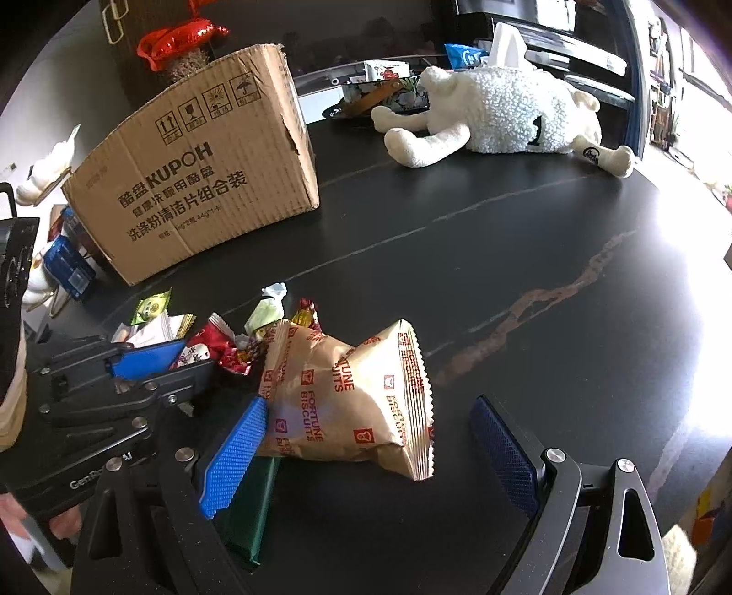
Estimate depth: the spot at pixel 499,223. 18.6 cm
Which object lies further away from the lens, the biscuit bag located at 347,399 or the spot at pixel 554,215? the spot at pixel 554,215
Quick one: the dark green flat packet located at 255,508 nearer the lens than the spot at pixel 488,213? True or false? true
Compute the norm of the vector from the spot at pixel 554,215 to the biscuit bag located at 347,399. 21.2 cm
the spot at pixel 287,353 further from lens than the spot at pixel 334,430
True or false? true
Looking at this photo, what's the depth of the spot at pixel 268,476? 10.7 cm
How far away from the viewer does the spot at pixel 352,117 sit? 35.5 cm
